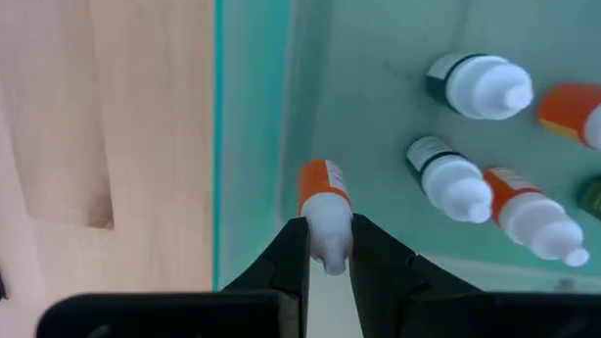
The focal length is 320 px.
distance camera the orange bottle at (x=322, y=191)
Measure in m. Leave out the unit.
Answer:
0.094
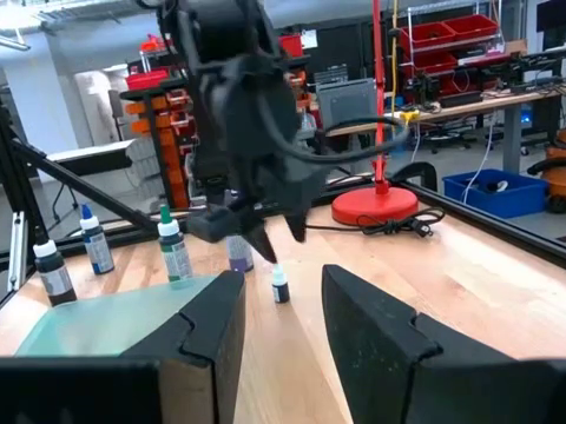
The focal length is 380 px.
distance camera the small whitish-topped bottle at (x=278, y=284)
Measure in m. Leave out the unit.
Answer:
0.454
